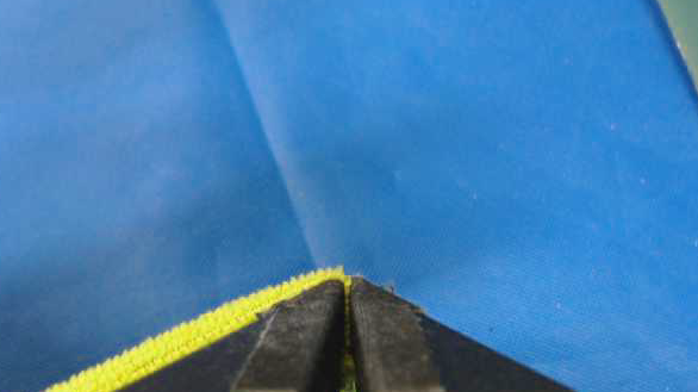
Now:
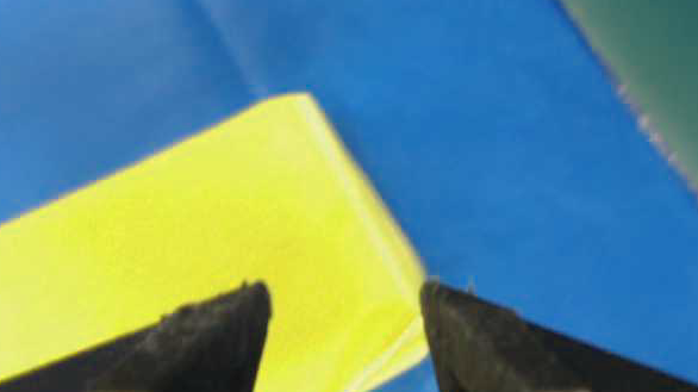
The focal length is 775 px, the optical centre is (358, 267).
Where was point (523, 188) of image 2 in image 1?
[559, 302]
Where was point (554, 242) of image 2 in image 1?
[592, 380]
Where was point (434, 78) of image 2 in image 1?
[459, 135]
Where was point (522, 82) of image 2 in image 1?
[571, 153]
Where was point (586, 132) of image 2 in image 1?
[645, 231]
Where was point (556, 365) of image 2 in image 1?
on the gripper
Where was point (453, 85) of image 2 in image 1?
[483, 148]
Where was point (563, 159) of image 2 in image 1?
[613, 265]
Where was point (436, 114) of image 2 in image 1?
[458, 188]
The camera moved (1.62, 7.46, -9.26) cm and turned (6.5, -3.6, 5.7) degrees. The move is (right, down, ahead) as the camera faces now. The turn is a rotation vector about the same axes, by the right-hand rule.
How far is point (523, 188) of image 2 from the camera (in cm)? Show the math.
Match in image 1: (559, 302)
Lens distortion: small
Without the rotation = (559, 302) rotated by (-6.5, 3.6, -5.7) degrees = (621, 369)
Parallax in y = 369 − 188 = 181 px
Pixels from centre = 369 − 267 = 102 px
Depth = (focal length × move down − pixels from centre × move ahead) / parallax = (775 × 7.46 − 102 × (-9.26)) / 181 = (5781.5 − (-944.52)) / 181 = 6726.02 / 181 = 37.2 cm
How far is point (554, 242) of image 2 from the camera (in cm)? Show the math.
Match in image 1: (592, 380)
Lens distortion: small
Without the rotation = (592, 380) rotated by (-6.5, 3.6, -5.7) degrees = (667, 447)
Parallax in y = 447 − 242 = 205 px
Pixels from centre = 447 − 267 = 180 px
Depth = (focal length × move down − pixels from centre × move ahead) / parallax = (775 × 7.46 − 180 × (-9.26)) / 205 = (5781.5 − (-1666.8)) / 205 = 7448.3 / 205 = 36.3 cm
